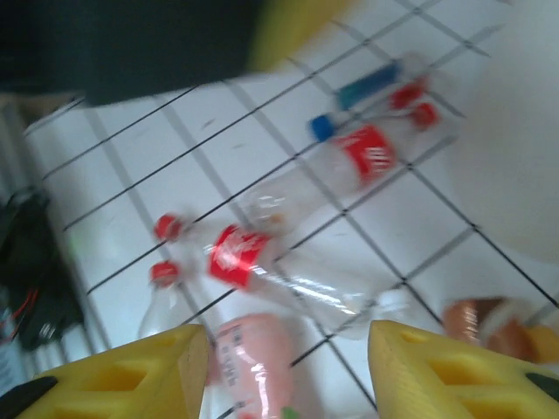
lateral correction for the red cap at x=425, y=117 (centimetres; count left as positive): -17
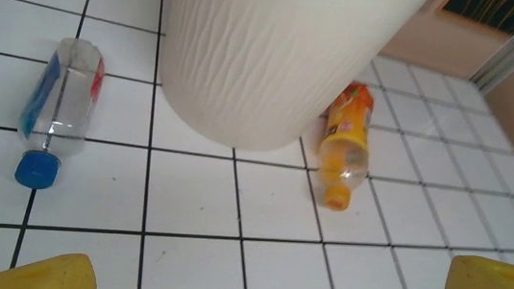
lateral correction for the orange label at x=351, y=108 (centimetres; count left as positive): -11
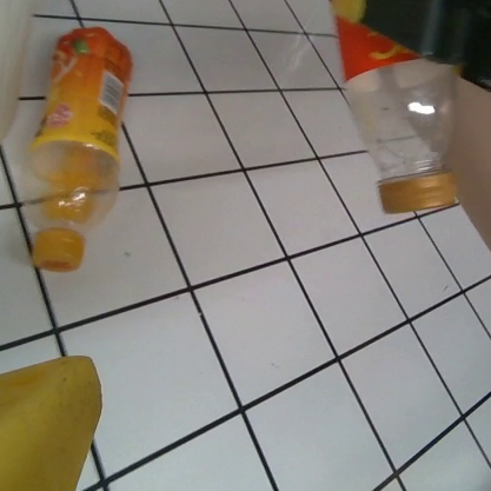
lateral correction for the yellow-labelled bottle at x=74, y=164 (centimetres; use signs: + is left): 16
